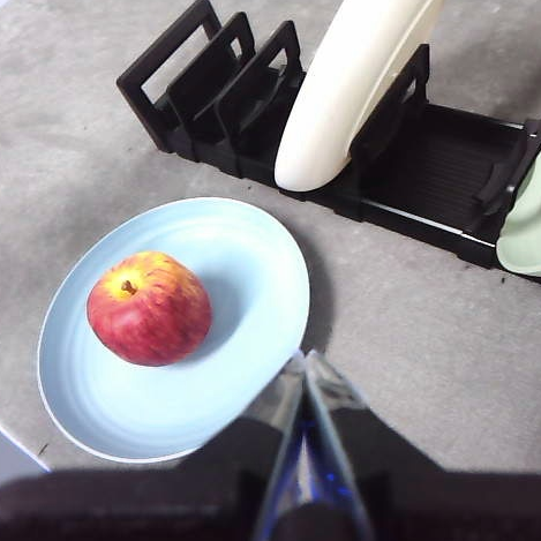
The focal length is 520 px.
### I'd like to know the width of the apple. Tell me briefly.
Somewhere near 7.4 cm.

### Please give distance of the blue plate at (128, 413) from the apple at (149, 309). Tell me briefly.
It's about 8.5 cm.

